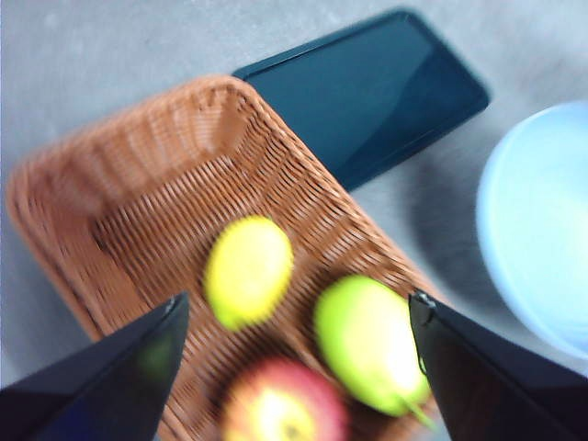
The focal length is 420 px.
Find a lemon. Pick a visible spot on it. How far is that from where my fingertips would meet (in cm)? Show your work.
Where the fingertips would meet: at (300, 305), depth ≈ 13.3 cm
Lemon: at (249, 270), depth ≈ 28.5 cm
Ahead = object depth − fingertip depth = 28.5 − 13.3 = 15.2 cm
Right of the fingertips ≈ -3.5 cm
Down from the fingertips ≈ 0.7 cm
Total distance = √(ahead² + right² + down²) = √(15.2² + (-3.5)² + 0.7²) = 15.6 cm
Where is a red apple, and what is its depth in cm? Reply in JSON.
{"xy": [280, 408], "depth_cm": 24.0}
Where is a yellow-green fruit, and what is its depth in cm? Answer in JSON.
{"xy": [372, 344], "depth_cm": 26.2}
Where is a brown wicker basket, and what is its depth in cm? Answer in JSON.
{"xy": [139, 165], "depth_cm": 33.9}
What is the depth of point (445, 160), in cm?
43.5
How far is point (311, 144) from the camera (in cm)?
40.5
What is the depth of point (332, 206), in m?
0.326
